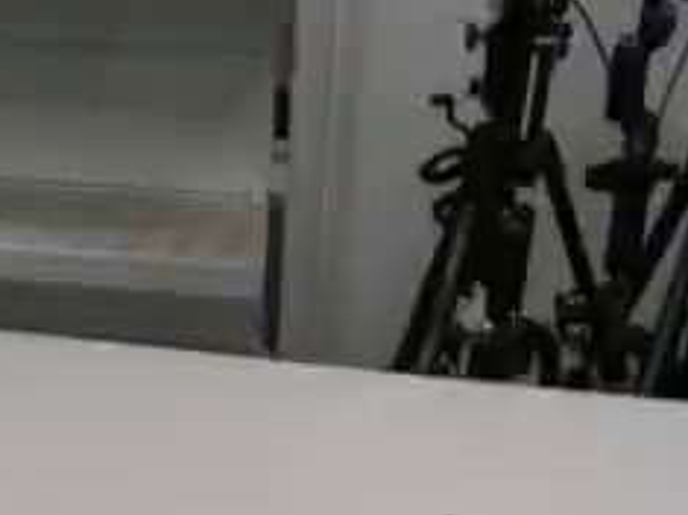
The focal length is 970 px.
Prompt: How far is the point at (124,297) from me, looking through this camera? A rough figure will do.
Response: 143 centimeters

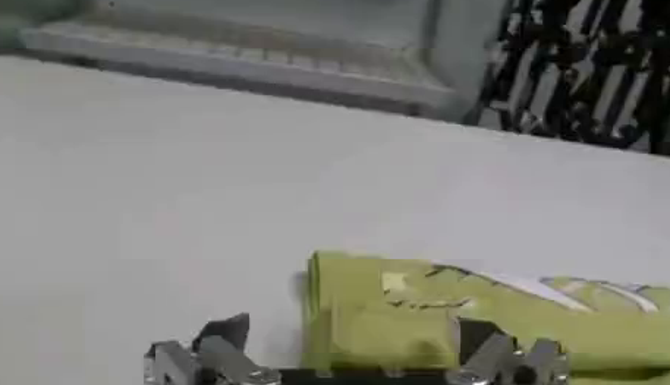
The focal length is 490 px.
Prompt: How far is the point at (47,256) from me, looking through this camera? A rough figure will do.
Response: 26 centimeters

